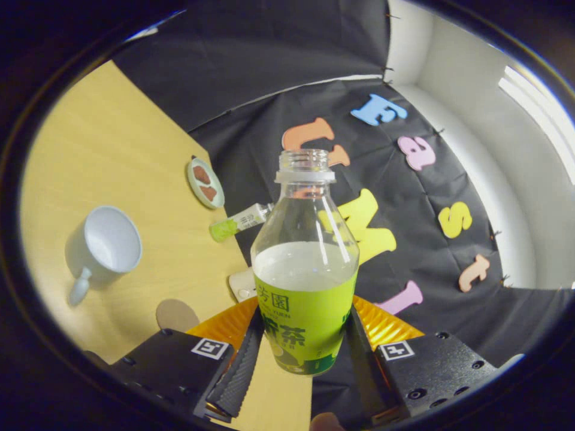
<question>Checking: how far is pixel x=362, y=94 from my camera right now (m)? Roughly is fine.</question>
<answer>0.92 metres</answer>
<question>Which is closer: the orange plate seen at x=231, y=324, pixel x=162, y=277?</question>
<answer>The orange plate seen at x=231, y=324</answer>
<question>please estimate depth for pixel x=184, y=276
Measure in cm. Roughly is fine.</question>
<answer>36 centimetres</answer>
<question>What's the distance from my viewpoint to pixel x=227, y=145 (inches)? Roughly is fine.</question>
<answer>35 inches</answer>
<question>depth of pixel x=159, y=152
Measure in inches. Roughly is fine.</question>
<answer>19 inches</answer>
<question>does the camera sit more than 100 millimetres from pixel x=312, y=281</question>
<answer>No</answer>
